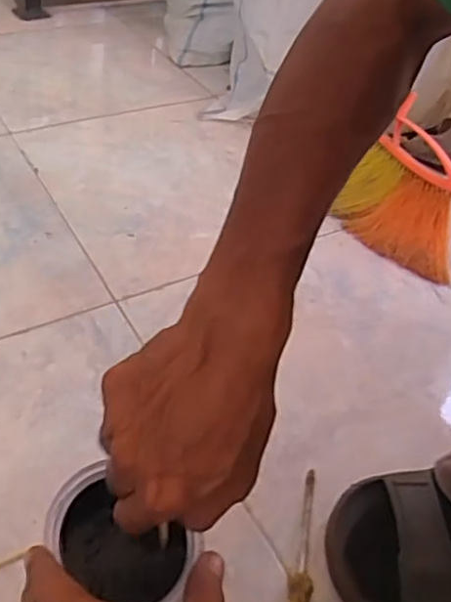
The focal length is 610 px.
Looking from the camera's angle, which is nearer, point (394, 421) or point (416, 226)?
point (394, 421)

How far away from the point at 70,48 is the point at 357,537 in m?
1.018

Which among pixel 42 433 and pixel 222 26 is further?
pixel 222 26

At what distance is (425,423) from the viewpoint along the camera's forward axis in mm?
674

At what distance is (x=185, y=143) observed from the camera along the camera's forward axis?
0.977 m

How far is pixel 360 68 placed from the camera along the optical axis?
355 mm

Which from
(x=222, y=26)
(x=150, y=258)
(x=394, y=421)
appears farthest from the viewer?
(x=222, y=26)

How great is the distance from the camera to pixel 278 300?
0.342m

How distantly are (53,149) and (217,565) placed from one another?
68.3cm

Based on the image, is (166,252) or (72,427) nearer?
(72,427)

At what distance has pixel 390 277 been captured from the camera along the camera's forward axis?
0.843m

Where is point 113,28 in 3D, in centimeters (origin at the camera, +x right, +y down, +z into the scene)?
(-25.4, -62.5, 131.0)

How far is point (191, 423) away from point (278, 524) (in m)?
0.283

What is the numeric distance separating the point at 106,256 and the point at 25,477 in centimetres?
30.0

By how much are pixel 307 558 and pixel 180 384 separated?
286mm

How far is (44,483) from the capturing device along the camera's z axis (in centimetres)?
55.9

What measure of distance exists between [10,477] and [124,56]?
91.4 centimetres

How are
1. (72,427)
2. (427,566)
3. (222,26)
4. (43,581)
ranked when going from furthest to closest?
(222,26) > (72,427) > (427,566) > (43,581)

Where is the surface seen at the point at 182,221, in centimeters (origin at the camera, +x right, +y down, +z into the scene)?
(-6.0, -11.0, 83.6)

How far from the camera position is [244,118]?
1035 millimetres

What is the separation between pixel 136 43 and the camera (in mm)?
1247

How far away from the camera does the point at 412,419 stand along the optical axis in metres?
0.678

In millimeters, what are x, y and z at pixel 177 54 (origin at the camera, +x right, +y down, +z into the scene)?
(-100, -526, 1242)
